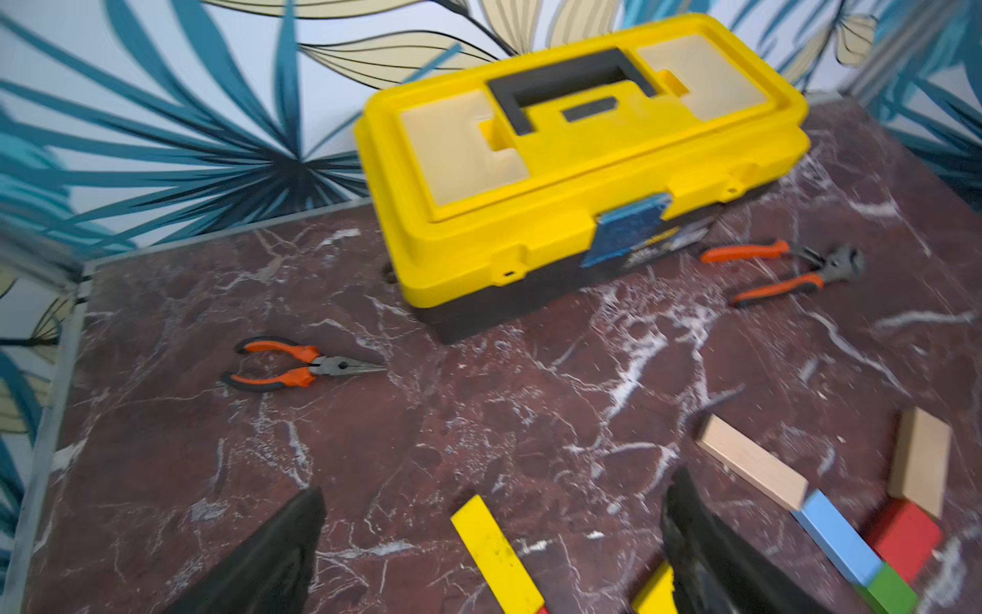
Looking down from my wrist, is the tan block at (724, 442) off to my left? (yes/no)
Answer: no
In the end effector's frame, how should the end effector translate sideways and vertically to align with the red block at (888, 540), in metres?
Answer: 0.341 metres to the right / 0.213 metres down
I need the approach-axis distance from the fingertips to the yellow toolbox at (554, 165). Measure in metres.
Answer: 0.195 metres
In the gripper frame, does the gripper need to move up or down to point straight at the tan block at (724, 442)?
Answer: down
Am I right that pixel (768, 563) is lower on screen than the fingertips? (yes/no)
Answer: yes
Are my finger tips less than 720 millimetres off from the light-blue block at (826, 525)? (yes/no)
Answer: yes
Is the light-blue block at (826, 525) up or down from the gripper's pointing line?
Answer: down
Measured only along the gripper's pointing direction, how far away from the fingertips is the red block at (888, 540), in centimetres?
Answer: 11.4 centimetres
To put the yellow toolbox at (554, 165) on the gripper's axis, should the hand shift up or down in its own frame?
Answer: up
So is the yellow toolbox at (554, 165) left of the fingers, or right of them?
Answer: right
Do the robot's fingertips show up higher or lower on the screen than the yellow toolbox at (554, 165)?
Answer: lower
